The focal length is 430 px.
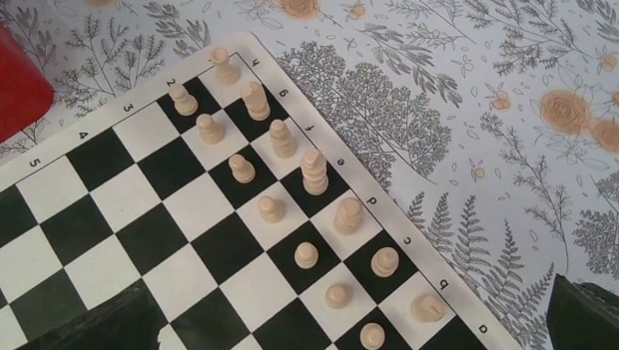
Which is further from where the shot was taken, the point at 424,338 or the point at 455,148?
the point at 455,148

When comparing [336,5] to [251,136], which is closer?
[251,136]

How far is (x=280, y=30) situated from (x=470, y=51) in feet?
0.533

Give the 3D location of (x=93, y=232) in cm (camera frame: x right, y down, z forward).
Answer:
(-14.7, 3.9, 31.0)

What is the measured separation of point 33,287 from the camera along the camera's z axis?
300 millimetres

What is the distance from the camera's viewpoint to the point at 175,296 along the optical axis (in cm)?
29.3

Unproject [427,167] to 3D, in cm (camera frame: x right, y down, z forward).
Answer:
(8.9, -0.6, 31.4)

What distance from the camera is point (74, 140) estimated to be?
33.4 centimetres

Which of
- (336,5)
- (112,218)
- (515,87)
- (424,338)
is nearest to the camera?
(424,338)

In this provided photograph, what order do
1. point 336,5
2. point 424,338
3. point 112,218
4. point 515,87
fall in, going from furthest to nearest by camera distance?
point 336,5
point 515,87
point 112,218
point 424,338

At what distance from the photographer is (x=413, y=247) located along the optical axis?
0.964 ft

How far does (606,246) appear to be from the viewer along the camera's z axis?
0.941 feet

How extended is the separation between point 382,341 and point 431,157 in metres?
0.136

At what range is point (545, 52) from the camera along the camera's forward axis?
34.3 centimetres

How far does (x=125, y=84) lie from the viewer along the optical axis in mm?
351

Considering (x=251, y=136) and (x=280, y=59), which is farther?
(x=280, y=59)

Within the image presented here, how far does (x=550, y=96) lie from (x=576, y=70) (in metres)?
0.038

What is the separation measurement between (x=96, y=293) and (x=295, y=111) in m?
0.184

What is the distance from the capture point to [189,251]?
11.89 inches

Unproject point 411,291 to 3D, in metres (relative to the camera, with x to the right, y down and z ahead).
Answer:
(0.069, 0.078, 0.285)

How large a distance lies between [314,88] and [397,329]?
189mm

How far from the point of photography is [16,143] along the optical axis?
33.9cm

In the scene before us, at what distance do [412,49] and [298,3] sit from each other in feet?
0.355
